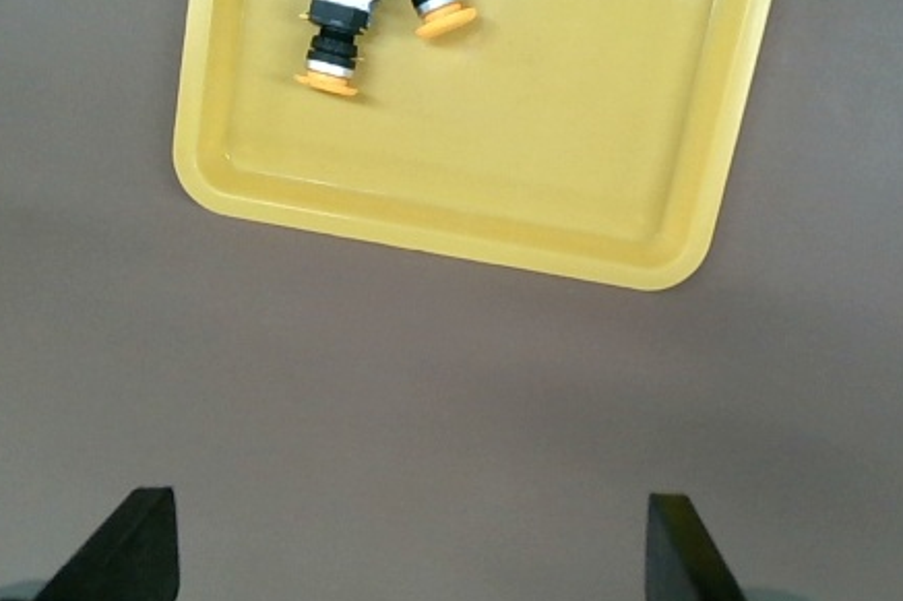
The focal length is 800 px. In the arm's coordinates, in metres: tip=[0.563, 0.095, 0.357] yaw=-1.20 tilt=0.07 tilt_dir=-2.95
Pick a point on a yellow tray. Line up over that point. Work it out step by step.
Yellow tray: at (556, 139)
Going straight down, the gripper lands at: (456, 213)
Offset right in the image ≈ 0.065 m
Offset up in the image ≈ 0.046 m
Image right, in the arm's axes = (cos(yaw), sin(yaw)) = (cos(-1.20), sin(-1.20)) = (0.362, -0.932)
Image up, in the arm's axes = (-sin(yaw), cos(yaw)) = (0.932, 0.362)
Move = offset right × image right + offset up × image up = 0.065 × (0.362, -0.932) + 0.046 × (0.932, 0.362) = (0.066, -0.044) m
Goal = tip + move = (0.563, 0.095) + (0.066, -0.044) = (0.629, 0.051) m
Length of the move = √(0.066² + (-0.044)²) = 0.079 m
Lined up already (within 0.02 m)? 0.079 ≥ 0.02, so no
